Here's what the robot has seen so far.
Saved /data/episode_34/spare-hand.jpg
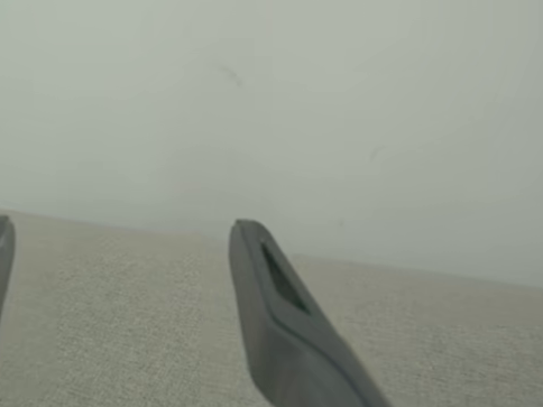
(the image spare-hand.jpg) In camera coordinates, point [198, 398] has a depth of 26.9 centimeters.
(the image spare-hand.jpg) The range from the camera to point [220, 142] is 65.8 centimeters.
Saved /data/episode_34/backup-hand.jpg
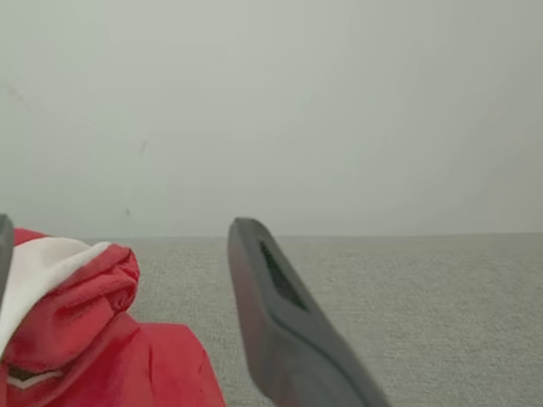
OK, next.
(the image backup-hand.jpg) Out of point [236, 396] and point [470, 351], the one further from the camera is point [470, 351].
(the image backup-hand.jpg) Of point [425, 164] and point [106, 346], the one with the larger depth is point [425, 164].
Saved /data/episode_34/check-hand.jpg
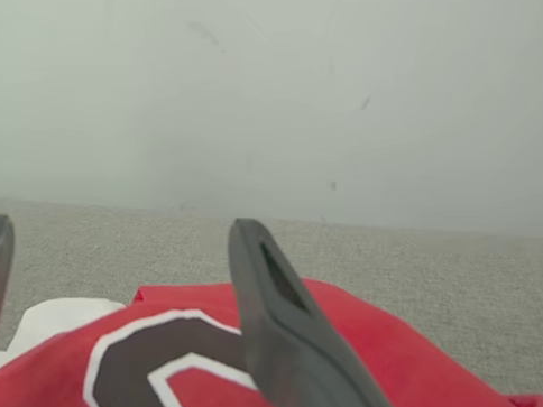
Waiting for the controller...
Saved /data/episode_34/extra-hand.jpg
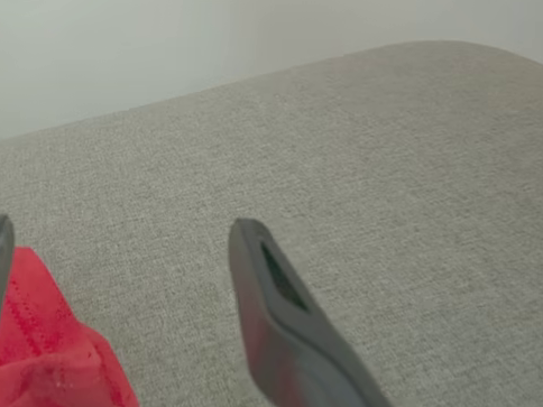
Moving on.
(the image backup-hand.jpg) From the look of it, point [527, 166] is 71.5 centimeters from the camera.
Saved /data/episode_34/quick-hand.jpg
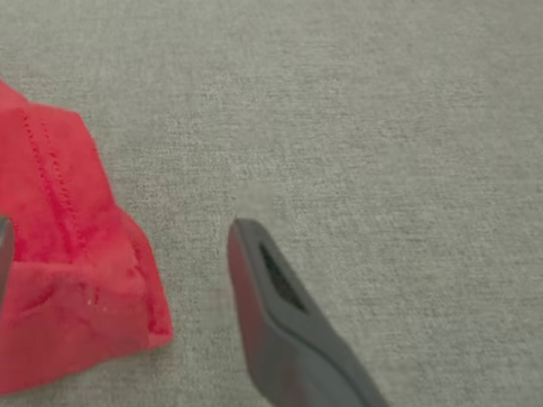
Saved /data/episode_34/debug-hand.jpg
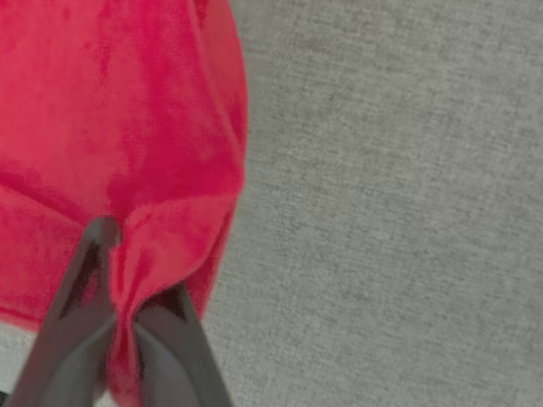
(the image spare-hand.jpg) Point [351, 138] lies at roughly 62.7 centimeters from the camera.
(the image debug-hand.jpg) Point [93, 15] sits 12.8 centimeters from the camera.
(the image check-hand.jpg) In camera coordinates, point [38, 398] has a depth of 11.3 centimeters.
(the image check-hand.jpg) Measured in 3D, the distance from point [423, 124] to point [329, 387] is 52.9 centimeters.
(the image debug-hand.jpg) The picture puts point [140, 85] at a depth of 13.2 centimeters.
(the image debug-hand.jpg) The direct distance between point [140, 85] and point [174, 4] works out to 2.1 centimeters.
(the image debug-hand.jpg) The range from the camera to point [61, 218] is 14.1 centimeters.
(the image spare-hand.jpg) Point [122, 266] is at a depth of 38.0 centimeters.
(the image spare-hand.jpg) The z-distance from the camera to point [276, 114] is 62.9 centimeters.
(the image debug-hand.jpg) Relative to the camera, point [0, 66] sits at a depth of 13.1 centimeters.
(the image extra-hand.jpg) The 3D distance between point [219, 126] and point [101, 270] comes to 14.1 centimeters.
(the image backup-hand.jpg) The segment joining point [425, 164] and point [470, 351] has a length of 40.0 centimeters.
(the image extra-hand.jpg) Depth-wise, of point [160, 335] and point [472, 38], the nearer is point [160, 335].
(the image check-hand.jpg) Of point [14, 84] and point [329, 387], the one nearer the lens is point [329, 387].
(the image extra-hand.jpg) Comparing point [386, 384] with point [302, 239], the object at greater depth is point [302, 239].
